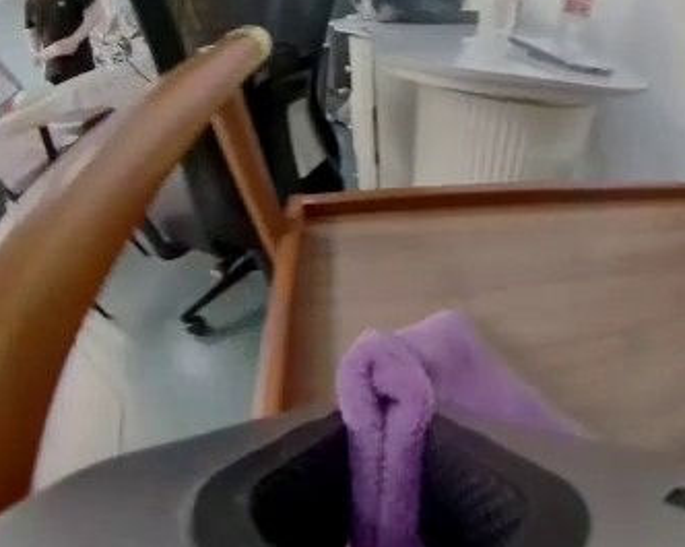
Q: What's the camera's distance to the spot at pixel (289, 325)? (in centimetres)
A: 16.0 centimetres
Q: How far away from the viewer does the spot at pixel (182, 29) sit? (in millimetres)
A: 296 millimetres
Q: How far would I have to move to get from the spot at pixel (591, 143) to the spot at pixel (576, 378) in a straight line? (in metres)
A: 0.741 metres
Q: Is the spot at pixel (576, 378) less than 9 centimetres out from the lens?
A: no
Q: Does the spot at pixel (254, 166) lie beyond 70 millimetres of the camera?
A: yes
